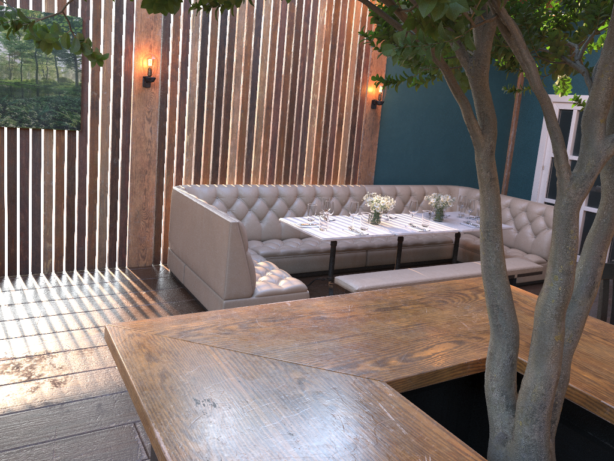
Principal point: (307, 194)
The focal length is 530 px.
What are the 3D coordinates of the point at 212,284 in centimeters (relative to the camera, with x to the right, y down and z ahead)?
(-75, 71, 419)

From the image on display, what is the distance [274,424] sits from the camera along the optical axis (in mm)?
1230

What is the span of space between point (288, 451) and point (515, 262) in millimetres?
4667

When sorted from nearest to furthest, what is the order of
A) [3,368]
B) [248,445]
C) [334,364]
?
[248,445]
[334,364]
[3,368]

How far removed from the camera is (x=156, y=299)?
4571 millimetres

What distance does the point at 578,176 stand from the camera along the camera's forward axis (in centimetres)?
113

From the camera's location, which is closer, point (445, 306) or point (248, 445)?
point (248, 445)

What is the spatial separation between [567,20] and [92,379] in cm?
316

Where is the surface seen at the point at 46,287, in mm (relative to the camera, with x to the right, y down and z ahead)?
(-2267, 810, 4617)

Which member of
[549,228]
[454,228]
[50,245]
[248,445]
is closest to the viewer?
[248,445]

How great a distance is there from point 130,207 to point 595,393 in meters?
4.55

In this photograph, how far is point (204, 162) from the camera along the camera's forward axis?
5552 mm

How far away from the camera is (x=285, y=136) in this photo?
5.98m

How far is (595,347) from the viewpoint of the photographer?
6.01 feet

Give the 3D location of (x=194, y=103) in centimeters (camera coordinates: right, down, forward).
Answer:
(-114, -92, 539)

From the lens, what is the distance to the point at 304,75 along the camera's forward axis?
235 inches

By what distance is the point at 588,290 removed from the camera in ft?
4.47

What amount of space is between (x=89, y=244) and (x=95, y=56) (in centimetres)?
421

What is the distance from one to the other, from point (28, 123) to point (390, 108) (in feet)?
13.4

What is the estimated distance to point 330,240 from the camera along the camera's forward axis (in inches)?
176

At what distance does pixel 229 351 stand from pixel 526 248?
17.7 feet

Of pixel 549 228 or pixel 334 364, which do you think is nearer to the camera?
pixel 334 364

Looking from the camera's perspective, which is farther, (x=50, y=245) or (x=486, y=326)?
(x=50, y=245)
